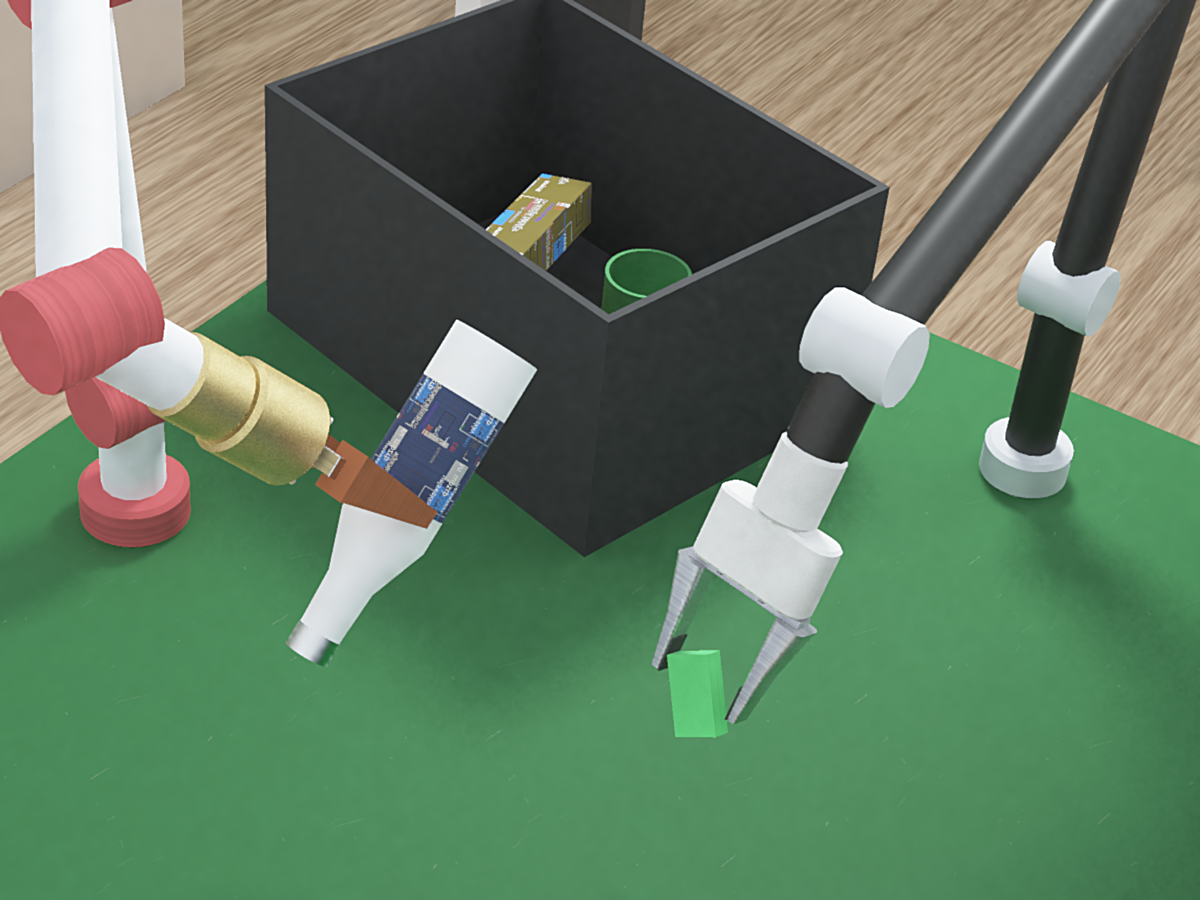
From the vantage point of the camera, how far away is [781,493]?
1.414m

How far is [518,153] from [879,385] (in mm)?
787

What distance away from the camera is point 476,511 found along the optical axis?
1784 millimetres

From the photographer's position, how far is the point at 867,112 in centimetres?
365.0

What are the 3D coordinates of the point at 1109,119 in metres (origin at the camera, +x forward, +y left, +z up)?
(1.682, -0.371, 0.241)

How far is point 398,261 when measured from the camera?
1785 millimetres

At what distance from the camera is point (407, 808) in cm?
154.1

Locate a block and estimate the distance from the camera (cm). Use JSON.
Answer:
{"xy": [697, 693], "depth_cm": 147.9}

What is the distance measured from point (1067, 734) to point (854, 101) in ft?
7.106

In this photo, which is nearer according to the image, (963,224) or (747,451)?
(963,224)

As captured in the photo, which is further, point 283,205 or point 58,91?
point 283,205

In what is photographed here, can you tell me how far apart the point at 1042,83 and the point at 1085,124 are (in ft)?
7.364

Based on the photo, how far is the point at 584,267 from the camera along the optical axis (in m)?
2.051

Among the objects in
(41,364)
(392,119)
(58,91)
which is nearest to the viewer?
(41,364)

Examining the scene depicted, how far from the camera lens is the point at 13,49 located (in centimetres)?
317.0

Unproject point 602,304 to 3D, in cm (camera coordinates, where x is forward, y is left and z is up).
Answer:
(193.1, -0.2, 12.2)

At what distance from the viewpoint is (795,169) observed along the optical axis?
1847 millimetres

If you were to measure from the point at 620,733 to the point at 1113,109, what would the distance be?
576 millimetres
